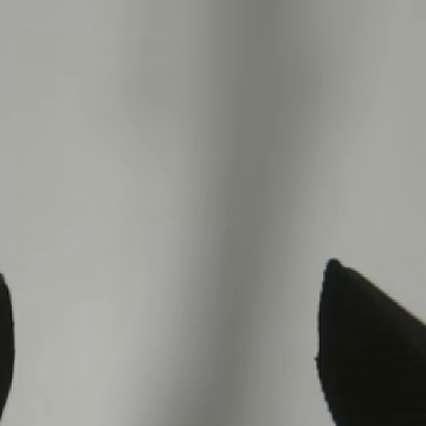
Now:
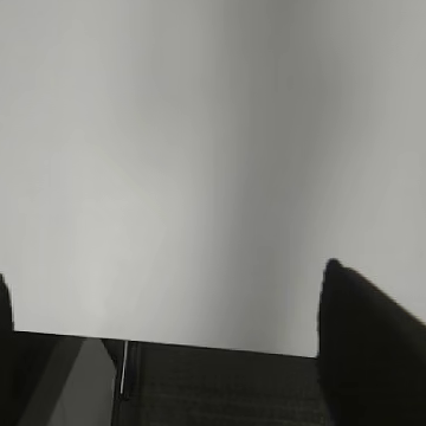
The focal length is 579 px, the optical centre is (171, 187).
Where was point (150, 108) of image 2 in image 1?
out of view
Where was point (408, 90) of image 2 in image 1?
out of view
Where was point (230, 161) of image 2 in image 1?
out of view
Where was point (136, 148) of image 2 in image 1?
out of view
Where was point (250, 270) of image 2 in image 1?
out of view
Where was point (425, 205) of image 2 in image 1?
out of view
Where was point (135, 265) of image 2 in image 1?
out of view
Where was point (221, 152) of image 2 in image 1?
out of view
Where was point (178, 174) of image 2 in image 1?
out of view
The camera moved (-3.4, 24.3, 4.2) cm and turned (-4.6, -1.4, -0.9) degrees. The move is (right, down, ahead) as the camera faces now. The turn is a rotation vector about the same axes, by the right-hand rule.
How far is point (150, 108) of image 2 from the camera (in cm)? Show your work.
In image 1: out of view, so can't triangulate
Depth ≈ 32.6 cm
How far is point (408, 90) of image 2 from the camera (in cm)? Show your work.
In image 1: out of view, so can't triangulate
Depth ≈ 32.6 cm
